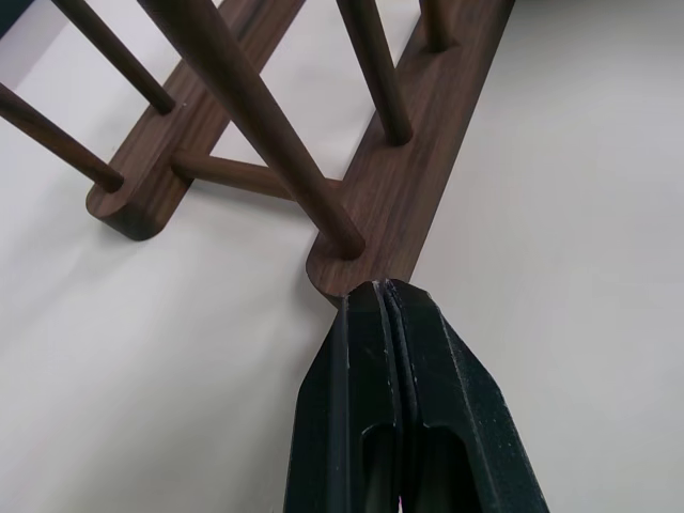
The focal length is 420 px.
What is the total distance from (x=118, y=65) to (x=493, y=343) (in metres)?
0.156

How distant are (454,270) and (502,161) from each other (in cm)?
3.8

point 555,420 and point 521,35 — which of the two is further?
point 521,35

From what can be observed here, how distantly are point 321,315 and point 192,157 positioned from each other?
83 millimetres

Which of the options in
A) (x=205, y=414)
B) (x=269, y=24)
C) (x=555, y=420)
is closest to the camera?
(x=555, y=420)

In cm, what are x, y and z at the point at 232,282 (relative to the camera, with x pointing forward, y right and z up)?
(14.1, -3.7, -0.8)

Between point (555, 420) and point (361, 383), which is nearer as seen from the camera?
point (361, 383)

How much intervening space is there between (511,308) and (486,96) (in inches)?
2.89

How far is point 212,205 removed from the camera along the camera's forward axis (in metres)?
0.163

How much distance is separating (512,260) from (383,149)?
0.186 ft

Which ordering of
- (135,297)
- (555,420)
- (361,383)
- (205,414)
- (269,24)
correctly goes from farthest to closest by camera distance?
(269,24) → (135,297) → (205,414) → (555,420) → (361,383)

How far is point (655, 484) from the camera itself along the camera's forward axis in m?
0.083

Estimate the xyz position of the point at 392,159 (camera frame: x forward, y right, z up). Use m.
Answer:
(0.138, 0.016, 0.032)

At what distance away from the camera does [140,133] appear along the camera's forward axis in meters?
0.178

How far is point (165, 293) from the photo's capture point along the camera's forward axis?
0.494ft

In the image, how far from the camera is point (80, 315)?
0.526 feet

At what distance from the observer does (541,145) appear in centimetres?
12.4

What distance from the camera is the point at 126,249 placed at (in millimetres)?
169

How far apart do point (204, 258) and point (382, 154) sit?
0.073 m

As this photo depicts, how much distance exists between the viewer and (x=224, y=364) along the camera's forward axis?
128mm

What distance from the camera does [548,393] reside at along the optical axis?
0.096 m

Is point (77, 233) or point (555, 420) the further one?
point (77, 233)

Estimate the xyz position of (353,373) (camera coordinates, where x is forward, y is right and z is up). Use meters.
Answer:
(0.063, 0.002, -0.017)
